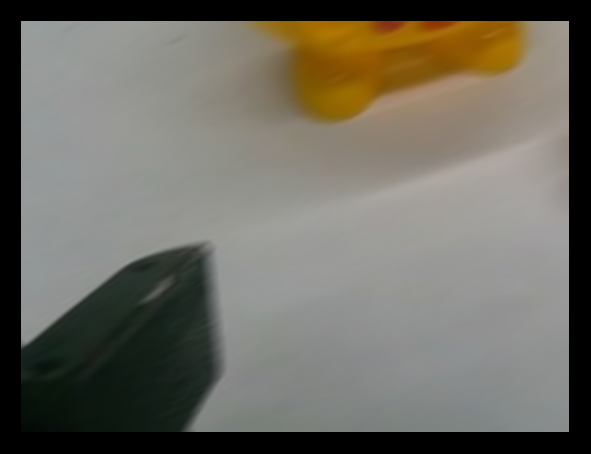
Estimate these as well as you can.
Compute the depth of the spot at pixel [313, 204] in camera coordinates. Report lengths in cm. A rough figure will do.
19 cm
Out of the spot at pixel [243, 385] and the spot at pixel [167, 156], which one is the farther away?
The spot at pixel [167, 156]
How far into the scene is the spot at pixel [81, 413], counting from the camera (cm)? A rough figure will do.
6 cm
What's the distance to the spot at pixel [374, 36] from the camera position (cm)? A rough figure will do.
18 cm
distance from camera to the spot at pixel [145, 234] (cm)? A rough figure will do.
19 cm
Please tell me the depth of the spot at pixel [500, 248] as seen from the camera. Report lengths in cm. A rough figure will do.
17 cm
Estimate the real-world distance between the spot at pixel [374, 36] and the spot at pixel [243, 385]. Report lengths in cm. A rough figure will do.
11 cm
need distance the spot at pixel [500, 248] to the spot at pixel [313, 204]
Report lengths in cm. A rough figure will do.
6 cm
